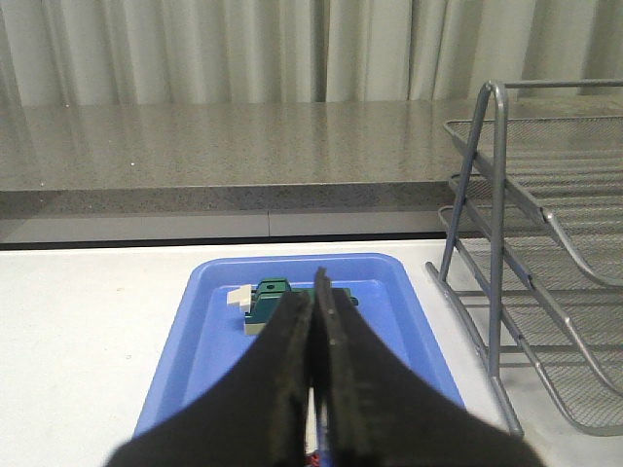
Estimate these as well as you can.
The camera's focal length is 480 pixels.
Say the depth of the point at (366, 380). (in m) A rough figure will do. 0.07 meters
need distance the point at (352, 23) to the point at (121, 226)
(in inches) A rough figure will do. 33 inches
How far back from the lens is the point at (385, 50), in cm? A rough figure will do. 125 centimeters
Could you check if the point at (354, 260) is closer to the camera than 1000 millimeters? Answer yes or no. yes
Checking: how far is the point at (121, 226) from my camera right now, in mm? 712 millimeters
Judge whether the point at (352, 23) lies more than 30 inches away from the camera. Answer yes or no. yes
